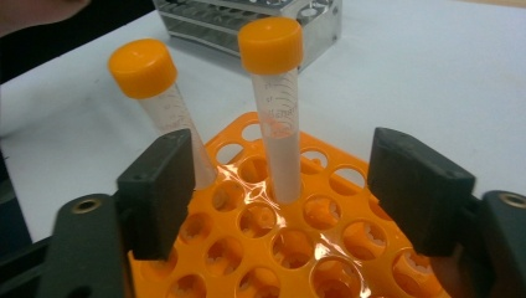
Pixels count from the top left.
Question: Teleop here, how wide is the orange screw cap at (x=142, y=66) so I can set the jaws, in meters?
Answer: roughly 0.019 m

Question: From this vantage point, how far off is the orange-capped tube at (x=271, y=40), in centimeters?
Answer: roughly 8.1 cm

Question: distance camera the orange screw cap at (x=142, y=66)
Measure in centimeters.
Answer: roughly 8.7 cm

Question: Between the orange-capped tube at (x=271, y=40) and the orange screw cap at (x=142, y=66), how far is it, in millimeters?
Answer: roughly 43 mm

